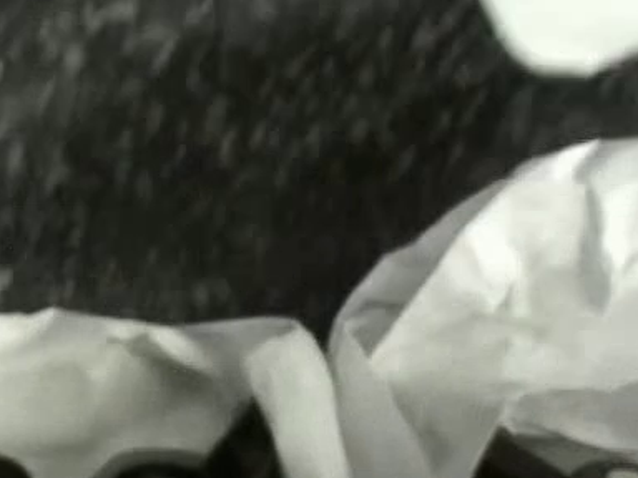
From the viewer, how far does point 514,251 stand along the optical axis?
155 millimetres

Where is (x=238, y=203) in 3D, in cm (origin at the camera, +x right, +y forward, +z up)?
(-1.2, 18.0, 0.5)

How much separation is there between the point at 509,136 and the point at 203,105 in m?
0.043

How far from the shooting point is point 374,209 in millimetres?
184

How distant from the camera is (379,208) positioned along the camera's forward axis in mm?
184

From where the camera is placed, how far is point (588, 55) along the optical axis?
6.38 inches

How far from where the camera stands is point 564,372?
154mm

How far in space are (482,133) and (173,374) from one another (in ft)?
0.183

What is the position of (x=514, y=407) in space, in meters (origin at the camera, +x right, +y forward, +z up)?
(0.023, 0.153, -0.020)

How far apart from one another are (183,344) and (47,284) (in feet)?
0.158

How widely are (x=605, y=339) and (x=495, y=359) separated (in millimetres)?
13

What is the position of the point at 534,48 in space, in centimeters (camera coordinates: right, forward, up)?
(2.6, 16.0, 2.4)

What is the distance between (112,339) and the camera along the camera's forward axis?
151 mm

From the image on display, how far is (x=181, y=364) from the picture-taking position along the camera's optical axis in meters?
0.151

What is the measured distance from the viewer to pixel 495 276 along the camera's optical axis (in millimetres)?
155

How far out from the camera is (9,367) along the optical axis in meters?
0.149
